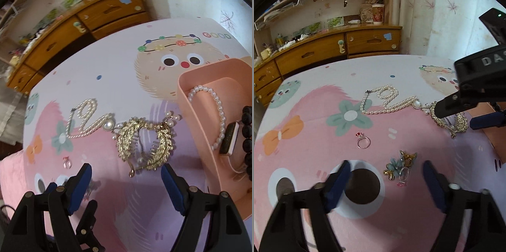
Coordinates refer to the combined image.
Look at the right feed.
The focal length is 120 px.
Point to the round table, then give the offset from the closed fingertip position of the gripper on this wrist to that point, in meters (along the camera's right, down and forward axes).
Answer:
[367,69], offset (-0.038, -0.177, 0.139)

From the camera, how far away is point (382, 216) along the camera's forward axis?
9.7 cm

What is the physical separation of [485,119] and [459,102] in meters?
0.086

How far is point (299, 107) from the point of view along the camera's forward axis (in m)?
0.194

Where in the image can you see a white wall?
(454, 29)

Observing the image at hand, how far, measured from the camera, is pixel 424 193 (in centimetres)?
11.0

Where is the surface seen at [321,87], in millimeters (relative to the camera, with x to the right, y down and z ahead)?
(-128, -86, 230)

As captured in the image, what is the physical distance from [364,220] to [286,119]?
0.214 meters

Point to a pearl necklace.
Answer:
[386, 100]

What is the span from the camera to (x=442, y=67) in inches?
11.93

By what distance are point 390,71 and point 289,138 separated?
250 millimetres

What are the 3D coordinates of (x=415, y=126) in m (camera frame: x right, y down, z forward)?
(0.050, 0.001, 0.165)

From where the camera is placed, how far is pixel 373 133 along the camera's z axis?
159 millimetres

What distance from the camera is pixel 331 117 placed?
0.580ft

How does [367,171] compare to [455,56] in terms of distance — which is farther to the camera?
[455,56]

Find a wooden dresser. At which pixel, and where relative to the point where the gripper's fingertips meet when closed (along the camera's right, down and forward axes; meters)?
(328, 52), offset (-0.322, -0.488, 0.445)

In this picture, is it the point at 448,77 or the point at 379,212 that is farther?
the point at 448,77

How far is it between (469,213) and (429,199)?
0.065 metres

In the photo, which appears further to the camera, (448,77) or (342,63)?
(342,63)

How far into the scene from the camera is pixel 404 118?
173 mm

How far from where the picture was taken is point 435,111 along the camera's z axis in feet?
0.404

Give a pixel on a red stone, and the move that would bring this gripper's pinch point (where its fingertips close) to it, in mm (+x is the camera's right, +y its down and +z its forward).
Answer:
[362,141], offset (-28, -21, 23)
